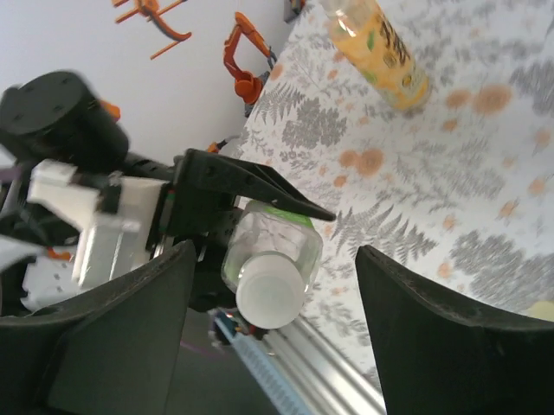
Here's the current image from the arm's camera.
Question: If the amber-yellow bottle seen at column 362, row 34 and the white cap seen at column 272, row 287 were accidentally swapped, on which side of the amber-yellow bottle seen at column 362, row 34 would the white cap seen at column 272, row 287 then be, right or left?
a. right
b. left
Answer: a

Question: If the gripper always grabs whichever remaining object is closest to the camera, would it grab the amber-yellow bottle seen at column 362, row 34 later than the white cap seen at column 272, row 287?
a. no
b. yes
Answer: b

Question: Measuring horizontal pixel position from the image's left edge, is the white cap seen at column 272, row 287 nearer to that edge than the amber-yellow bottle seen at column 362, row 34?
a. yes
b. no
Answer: a

